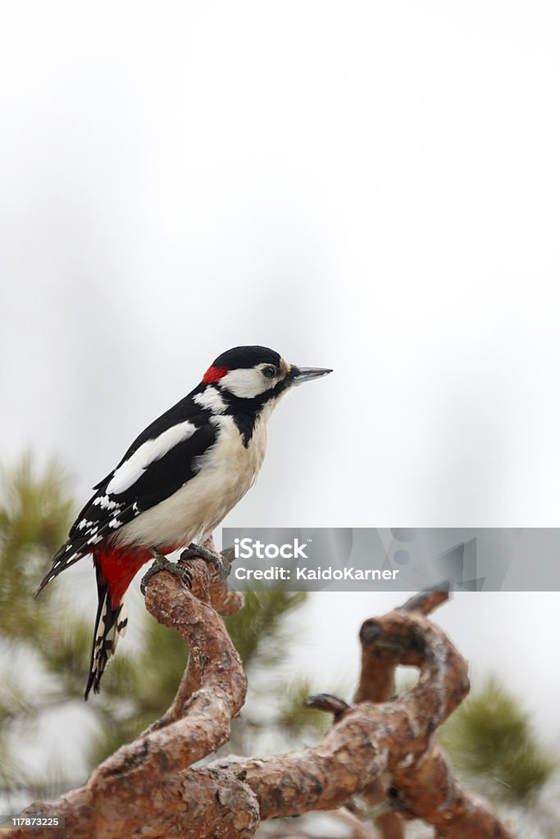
| depth reading for the great spotted woodpecker at pixel (175, 482) (cm) | 70.3 |
| the spot at (386, 680) distance to camera (cm) | 80.4 |
| range the great spotted woodpecker at pixel (175, 482) to the spot at (386, 680) (cm) | 19.0 |
| distance between the spot at (276, 369) and the spot at (216, 398) (cm) | 3.4 |
